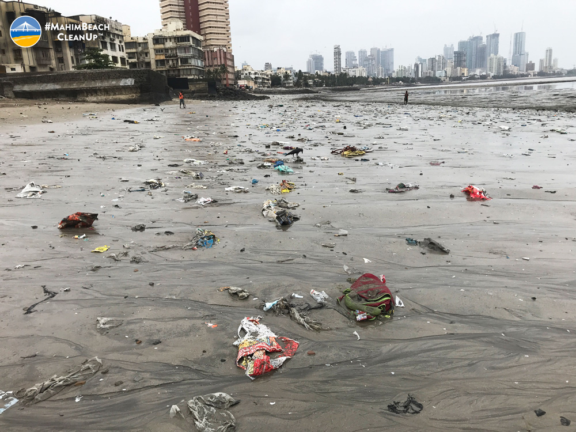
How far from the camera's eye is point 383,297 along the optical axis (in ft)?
8.71

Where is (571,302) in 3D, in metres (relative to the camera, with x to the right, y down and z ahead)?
(2.01, 0.61, 2.72)

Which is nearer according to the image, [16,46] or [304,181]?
[304,181]

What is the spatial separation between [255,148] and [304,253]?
596cm

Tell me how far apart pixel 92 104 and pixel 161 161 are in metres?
19.1

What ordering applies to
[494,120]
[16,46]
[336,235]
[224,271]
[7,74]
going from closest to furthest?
[224,271] < [336,235] < [494,120] < [7,74] < [16,46]

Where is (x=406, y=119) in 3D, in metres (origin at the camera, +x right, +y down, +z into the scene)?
(5.09, -4.15, 16.45)

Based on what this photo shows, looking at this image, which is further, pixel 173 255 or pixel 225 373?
pixel 173 255

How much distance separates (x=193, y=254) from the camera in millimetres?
3537

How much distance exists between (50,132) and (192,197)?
27.5 ft

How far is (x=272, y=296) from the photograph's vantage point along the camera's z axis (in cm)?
286

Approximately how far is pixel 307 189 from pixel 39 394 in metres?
4.25

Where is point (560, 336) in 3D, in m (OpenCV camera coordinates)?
(1.68, 0.74, 2.36)

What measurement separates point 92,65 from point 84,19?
16.6 meters

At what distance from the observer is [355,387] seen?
2.01m

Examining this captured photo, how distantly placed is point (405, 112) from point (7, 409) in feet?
71.7

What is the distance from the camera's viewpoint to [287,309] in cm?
268

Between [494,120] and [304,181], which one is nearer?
[304,181]

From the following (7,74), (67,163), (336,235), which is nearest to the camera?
(336,235)

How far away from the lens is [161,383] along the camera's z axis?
6.61 feet

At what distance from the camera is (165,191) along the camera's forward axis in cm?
552

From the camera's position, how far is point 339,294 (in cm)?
286

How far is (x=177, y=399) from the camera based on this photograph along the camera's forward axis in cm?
192
